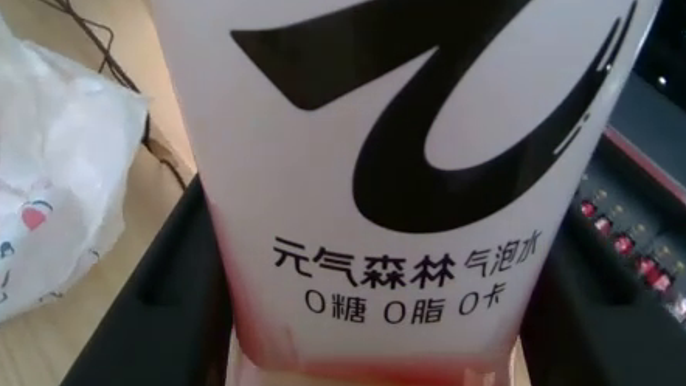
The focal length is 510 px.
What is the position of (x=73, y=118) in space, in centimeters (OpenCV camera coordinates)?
(-16.7, -4.6, 30.7)

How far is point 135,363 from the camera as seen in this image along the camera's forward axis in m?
0.070

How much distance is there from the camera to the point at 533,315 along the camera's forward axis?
94mm

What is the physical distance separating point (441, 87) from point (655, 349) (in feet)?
0.165

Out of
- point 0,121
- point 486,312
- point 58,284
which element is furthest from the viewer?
point 0,121

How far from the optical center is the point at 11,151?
0.291 metres

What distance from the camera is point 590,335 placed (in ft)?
0.244

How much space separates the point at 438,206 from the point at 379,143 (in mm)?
12

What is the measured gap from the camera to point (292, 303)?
0.257 feet

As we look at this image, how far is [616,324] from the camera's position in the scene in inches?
2.99

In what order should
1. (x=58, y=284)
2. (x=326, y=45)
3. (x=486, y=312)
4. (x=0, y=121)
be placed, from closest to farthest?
(x=326, y=45)
(x=486, y=312)
(x=58, y=284)
(x=0, y=121)

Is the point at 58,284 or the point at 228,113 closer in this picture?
the point at 228,113

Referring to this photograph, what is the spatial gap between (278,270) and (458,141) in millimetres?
33

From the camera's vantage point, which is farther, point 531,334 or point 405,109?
point 531,334

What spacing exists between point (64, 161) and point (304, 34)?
0.280 metres

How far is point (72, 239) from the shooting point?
0.245m

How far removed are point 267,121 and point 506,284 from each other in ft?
0.148

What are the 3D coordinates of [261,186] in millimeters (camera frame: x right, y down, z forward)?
(-11, -1, 66)

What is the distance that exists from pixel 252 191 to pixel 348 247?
0.049 feet

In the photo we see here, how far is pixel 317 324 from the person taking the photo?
80 mm

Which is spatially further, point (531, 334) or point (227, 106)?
point (531, 334)

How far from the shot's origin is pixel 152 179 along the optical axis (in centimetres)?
47.1

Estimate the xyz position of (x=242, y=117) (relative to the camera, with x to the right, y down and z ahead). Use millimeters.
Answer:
(-12, -9, 60)
